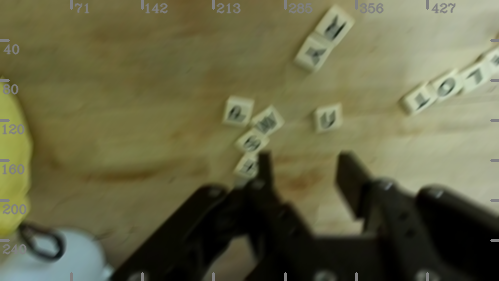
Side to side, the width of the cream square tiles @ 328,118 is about 0.8 inches.
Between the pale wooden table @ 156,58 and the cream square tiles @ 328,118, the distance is 5.1 inches.
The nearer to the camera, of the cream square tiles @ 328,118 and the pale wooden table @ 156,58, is the pale wooden table.
